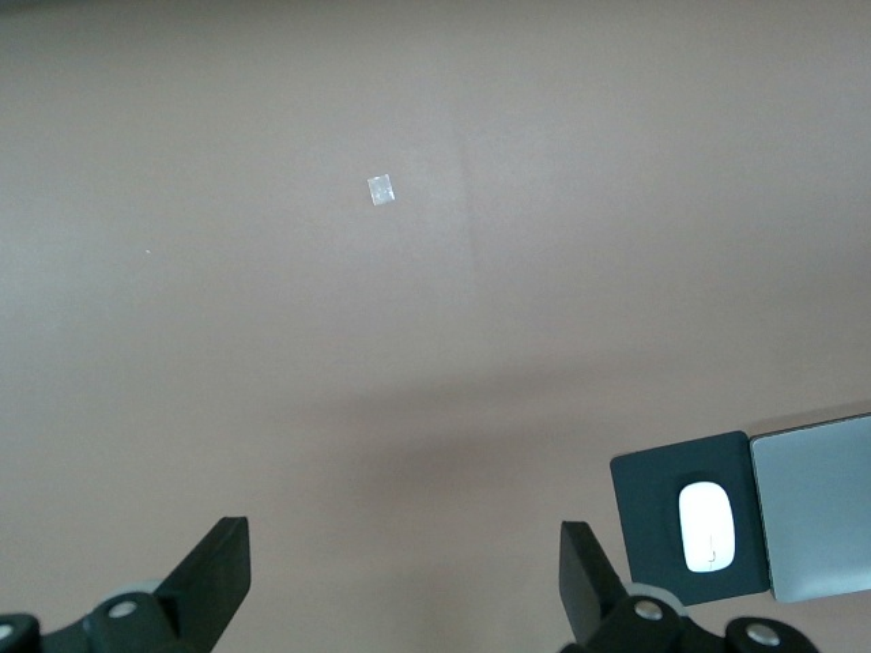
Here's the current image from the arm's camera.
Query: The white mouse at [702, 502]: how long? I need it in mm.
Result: Probably 111 mm.
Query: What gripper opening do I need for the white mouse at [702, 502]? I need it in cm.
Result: About 6.0 cm.
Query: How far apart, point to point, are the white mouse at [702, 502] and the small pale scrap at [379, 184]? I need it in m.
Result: The distance is about 0.527 m.
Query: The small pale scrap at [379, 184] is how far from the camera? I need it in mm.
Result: The camera is 590 mm from the small pale scrap at [379, 184].
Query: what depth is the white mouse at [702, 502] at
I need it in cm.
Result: It's about 61.6 cm away.
